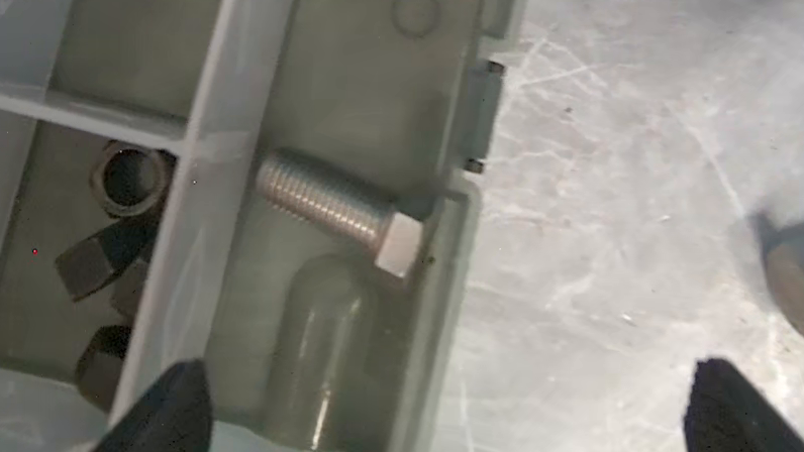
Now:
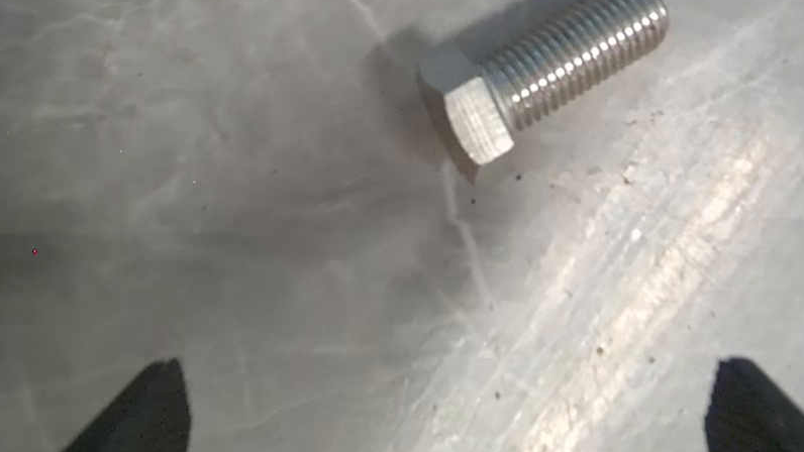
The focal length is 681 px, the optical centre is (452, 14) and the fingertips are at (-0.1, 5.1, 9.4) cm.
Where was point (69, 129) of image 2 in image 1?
[525, 225]
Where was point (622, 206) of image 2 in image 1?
out of view
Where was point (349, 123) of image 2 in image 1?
[710, 269]
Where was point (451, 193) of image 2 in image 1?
[773, 339]
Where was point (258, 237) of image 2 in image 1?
[635, 334]
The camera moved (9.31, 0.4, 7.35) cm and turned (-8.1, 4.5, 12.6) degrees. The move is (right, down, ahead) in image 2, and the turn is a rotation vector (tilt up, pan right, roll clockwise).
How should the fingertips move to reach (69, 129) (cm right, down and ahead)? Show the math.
Same point in image 1: (525, 225)
Lens distortion: small
Without the rotation = (525, 225) rotated by (8.1, -4.5, -12.6) degrees = (502, 109)
Disparity in x = 502 − 69 = 433 px
Pixels from centre = 502 − 452 = 50 px
Depth = (focal length × move right − pixels from centre × move ahead) ÷ disparity = (681 × 9.31 − 50 × 7.35) ÷ 433 = (6340.11 − 367.5) ÷ 433 = 5972.61 ÷ 433 = 13.8 cm
Right of the camera = (x − centre x) × depth ÷ focal length = (69 − 452) × 13.8 ÷ 681 = -7.8 cm
Down from the camera = (y − centre y) × depth ÷ focal length = (129 − 14) × 13.8 ÷ 681 = 2.3 cm
Offset = (right, down, depth) − fingertips = (-7.8, 2.3, 13.8) − (-0.1, 5.1, 9.4) = (-7.7, -2.8, 4.4) cm
Would closing now pinch that exact spot? no
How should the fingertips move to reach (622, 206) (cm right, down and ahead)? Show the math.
Same point in image 1: out of view, so can't triangulate
Depth by eye ≈ 14.8 cm
Right of the camera ≈ 3.7 cm
Down from the camera ≈ 3.9 cm
Offset = (right, down, depth) − fingertips = (3.7, 3.9, 14.8) − (-0.1, 5.1, 9.4) = (3.8, -1.2, 5.4) cm
Would closing now pinch that exact spot? no
